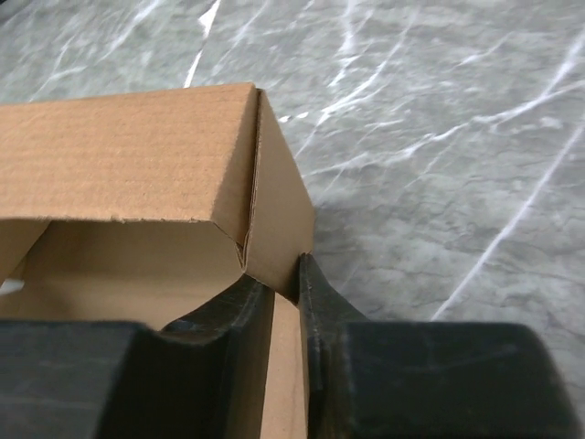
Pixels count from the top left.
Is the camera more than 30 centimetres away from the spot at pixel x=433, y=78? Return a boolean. false
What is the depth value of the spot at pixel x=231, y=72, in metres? approx. 0.215 metres
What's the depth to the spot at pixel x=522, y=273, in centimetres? approx. 16.0 centimetres
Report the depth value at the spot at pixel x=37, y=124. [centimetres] approx. 10.9 centimetres
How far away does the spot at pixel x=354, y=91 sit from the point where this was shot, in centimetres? approx. 19.5 centimetres
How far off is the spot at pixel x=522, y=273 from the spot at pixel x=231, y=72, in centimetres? approx. 18.8 centimetres
